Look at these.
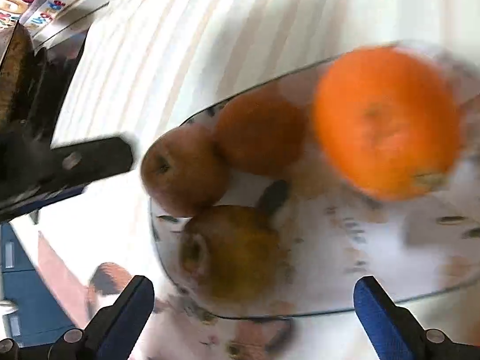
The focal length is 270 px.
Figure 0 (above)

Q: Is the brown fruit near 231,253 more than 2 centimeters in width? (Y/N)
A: Y
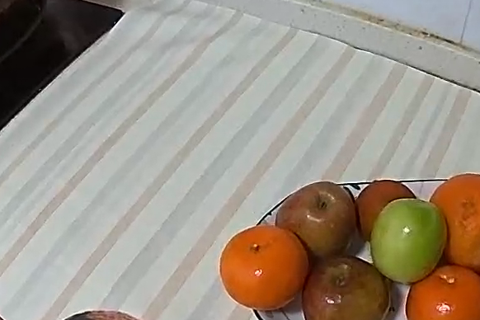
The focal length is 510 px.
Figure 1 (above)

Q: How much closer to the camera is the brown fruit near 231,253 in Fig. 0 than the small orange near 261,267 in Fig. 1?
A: 19.8 centimeters
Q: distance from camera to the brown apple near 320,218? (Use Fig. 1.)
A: Approx. 37.4 centimeters
